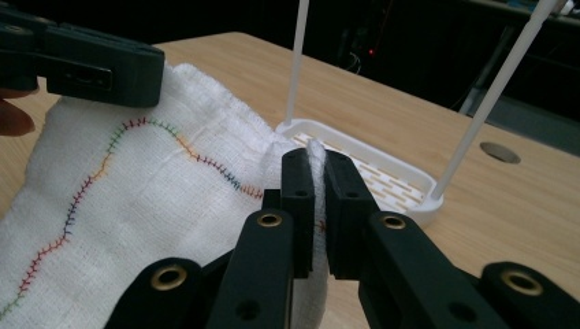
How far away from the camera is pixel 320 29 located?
1.544 meters

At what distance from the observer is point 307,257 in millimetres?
80

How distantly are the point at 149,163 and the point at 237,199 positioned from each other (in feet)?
0.120

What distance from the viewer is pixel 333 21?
1494 millimetres

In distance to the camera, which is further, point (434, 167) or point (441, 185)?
point (434, 167)

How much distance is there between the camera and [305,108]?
1.336 ft

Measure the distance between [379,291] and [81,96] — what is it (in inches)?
4.79

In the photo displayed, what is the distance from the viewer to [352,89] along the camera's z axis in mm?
489

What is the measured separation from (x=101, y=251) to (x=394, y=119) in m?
0.395

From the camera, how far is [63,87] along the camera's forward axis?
10.8cm

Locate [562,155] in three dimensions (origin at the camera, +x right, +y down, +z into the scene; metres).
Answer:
(0.382, -0.014, 0.410)

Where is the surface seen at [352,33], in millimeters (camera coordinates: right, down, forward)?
(374, -775, 1743)

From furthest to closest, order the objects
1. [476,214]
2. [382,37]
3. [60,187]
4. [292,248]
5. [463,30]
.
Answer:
[382,37] → [463,30] → [476,214] → [60,187] → [292,248]

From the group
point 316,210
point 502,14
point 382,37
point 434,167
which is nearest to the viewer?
point 316,210

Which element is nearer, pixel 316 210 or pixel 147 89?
pixel 316 210

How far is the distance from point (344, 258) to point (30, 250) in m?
0.111

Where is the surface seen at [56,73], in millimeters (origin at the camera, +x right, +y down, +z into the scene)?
(-82, -33, 104)

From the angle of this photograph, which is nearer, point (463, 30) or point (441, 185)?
point (441, 185)

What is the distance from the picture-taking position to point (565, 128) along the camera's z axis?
4.310 feet

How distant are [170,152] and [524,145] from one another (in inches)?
19.14

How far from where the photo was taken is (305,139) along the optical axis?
0.317 metres

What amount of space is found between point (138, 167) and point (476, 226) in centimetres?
28.0

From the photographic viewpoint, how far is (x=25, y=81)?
0.098 meters
